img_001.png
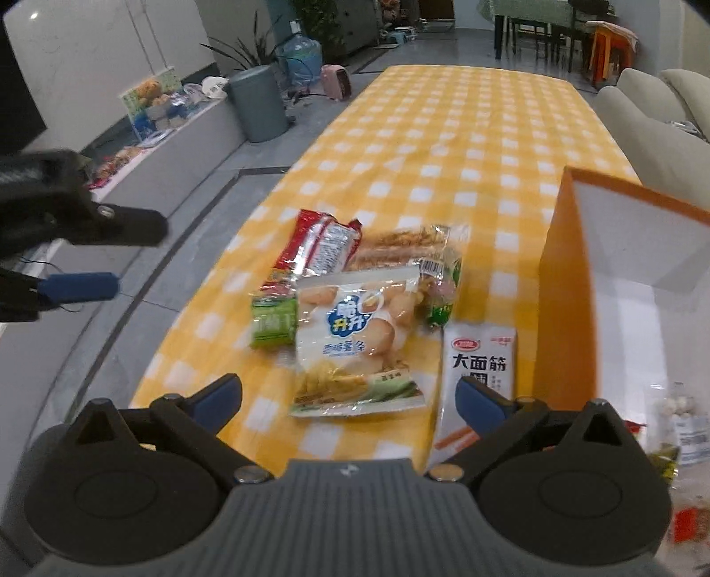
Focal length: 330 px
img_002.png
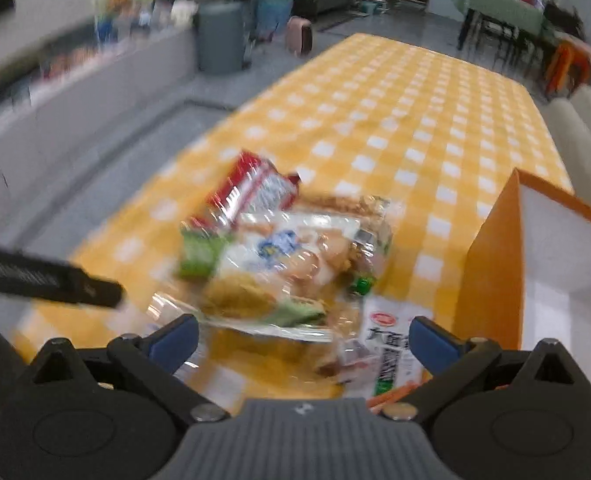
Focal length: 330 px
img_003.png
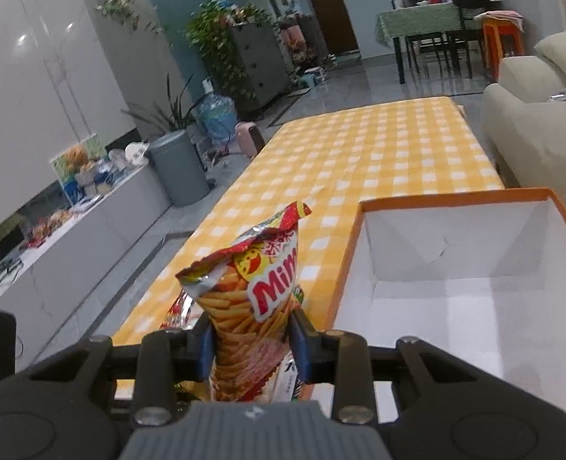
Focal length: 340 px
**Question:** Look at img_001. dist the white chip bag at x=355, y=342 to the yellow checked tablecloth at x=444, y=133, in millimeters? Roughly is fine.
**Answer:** 438mm

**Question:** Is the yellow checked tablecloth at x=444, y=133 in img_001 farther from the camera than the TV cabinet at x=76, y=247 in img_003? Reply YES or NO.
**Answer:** NO

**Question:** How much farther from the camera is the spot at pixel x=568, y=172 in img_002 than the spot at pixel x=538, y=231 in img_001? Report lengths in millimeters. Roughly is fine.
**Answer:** 346mm

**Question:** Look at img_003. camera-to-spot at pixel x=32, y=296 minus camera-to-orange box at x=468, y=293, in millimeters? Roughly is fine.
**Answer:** 810mm

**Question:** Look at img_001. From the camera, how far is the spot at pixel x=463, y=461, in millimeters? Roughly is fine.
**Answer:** 61mm

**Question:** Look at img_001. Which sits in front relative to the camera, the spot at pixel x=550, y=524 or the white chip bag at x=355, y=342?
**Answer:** the spot at pixel x=550, y=524

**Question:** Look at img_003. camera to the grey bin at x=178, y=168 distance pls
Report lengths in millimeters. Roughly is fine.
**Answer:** 1855mm

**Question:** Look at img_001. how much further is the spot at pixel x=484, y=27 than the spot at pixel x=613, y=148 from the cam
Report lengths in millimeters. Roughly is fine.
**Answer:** 2808mm

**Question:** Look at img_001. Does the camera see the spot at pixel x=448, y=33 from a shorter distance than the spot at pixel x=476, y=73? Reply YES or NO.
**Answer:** NO

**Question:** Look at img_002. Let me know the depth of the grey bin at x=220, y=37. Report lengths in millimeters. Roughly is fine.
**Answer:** 1440mm

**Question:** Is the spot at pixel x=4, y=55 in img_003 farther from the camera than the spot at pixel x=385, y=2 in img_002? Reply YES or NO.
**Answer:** NO

